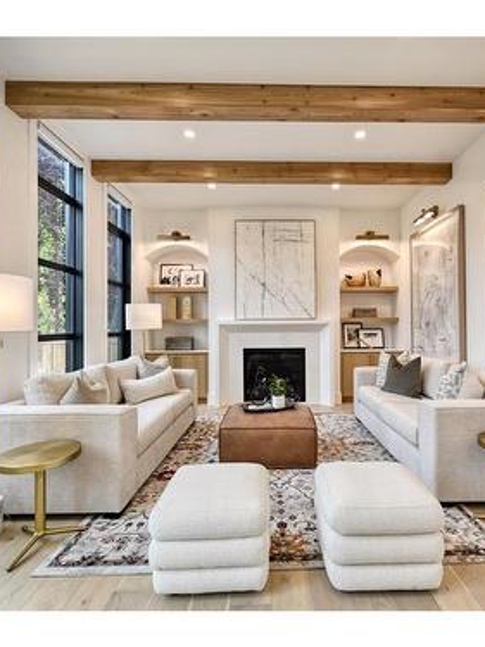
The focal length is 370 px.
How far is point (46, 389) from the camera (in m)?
2.623
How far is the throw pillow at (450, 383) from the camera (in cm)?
308.2
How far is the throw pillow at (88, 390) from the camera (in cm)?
264.1
